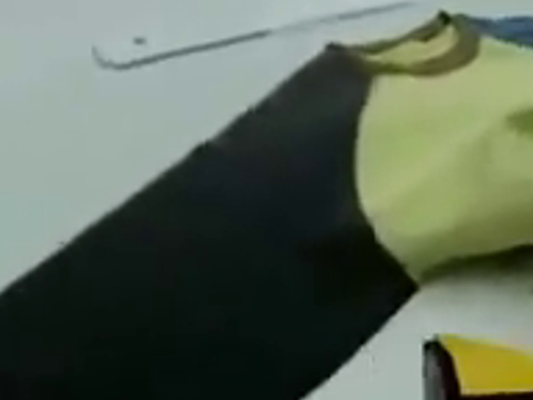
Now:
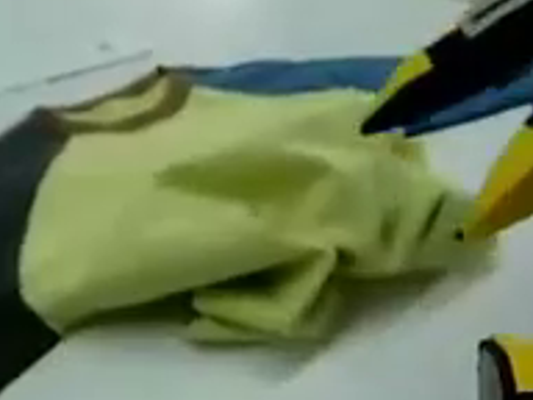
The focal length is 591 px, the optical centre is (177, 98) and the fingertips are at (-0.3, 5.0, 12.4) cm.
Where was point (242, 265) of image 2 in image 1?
out of view
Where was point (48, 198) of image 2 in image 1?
[371, 138]
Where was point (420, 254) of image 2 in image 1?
out of view
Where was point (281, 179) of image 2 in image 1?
out of view
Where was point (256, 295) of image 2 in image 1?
out of view
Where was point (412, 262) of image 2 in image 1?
out of view
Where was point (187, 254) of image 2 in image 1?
out of view
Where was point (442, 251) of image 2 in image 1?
out of view
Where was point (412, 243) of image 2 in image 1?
out of view
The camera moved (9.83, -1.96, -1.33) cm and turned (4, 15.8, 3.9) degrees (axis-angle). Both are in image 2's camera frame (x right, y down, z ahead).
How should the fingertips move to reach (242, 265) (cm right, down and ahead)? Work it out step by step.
Same point in image 1: out of view, so can't triangulate
Depth by eye ~ 25.2 cm
Right of the camera ~ 2.9 cm
Down from the camera ~ 7.4 cm
From the fingertips = (right, down, depth) - fingertips = (2.9, 7.4, 25.2) - (-0.3, 5.0, 12.4) = (3.2, 2.4, 12.8) cm
If I closed now, would that point be between the fingertips? no
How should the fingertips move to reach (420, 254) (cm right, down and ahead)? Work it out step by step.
Same point in image 1: out of view, so can't triangulate
Depth by eye ~ 27.8 cm
Right of the camera ~ 12.5 cm
Down from the camera ~ 8.0 cm
From the fingertips = (right, down, depth) - fingertips = (12.5, 8.0, 27.8) - (-0.3, 5.0, 12.4) = (12.8, 3.0, 15.4) cm
If I closed now, would that point be between the fingertips? no
